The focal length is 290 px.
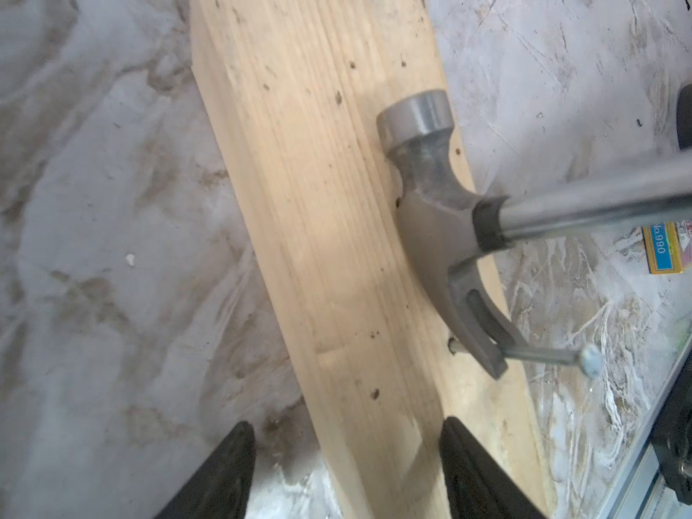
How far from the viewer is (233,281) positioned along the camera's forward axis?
0.359ft

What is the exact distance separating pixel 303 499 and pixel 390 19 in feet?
0.555

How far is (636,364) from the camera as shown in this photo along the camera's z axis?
234 millimetres

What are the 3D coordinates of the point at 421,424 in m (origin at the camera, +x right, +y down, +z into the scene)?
(0.024, 0.049, 0.091)

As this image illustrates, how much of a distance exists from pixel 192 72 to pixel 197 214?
5.0 centimetres

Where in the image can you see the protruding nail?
(537, 354)

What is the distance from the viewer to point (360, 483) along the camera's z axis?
82 mm

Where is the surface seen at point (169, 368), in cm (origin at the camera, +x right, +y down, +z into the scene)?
(-6.0, 3.5, 9.8)

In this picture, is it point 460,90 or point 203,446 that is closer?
point 203,446

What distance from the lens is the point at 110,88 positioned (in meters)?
0.099

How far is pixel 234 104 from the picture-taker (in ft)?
0.258

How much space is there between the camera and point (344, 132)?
9.0cm

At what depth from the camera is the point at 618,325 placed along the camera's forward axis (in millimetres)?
226

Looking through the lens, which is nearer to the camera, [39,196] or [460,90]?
[39,196]

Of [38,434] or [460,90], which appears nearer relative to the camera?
[38,434]

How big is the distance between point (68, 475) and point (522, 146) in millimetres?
259

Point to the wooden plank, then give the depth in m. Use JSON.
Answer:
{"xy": [331, 225], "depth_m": 0.086}

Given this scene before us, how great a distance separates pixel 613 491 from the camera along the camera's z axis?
206mm

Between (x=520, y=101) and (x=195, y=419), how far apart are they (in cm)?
24.4
